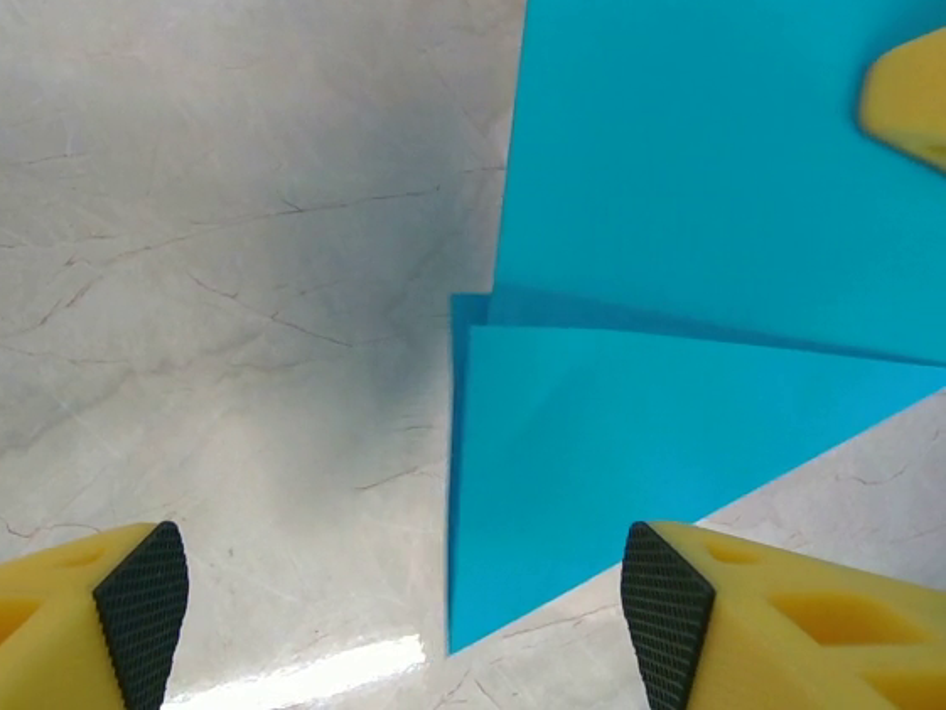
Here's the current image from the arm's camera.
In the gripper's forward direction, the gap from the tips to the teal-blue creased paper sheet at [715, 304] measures 0.063 meters.
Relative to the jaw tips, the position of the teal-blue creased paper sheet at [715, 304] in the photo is higher.
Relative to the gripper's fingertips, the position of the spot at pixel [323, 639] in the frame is lower.
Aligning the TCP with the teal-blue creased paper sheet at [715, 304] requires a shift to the right.
